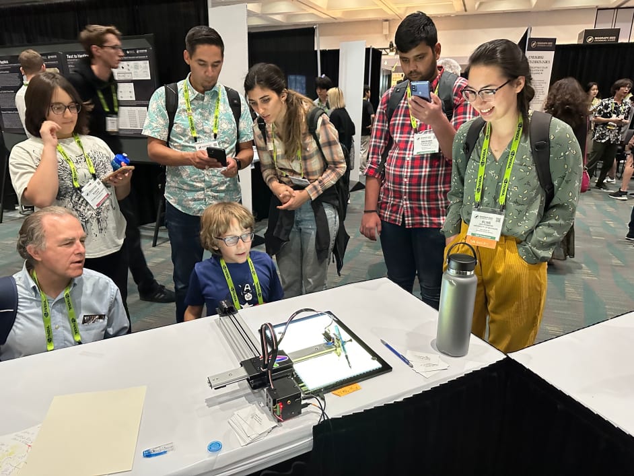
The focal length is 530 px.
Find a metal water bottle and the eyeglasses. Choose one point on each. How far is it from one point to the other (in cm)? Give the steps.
Metal water bottle: at (456, 303), depth ≈ 138.6 cm
Eyeglasses: at (482, 93), depth ≈ 166.2 cm
Difference across the image ≈ 64.7 cm
Depth difference = 166.2 − 138.6 = 27.6 cm
Total distance = √(difference across the image² + depth difference²) = √(64.7² + 27.6²) = 70.3 cm
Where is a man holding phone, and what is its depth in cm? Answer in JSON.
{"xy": [414, 163], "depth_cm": 210.6}
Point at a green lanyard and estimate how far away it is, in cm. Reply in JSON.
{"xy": [507, 165], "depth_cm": 170.8}
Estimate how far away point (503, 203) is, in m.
1.72
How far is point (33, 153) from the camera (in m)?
2.09
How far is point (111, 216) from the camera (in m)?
2.33
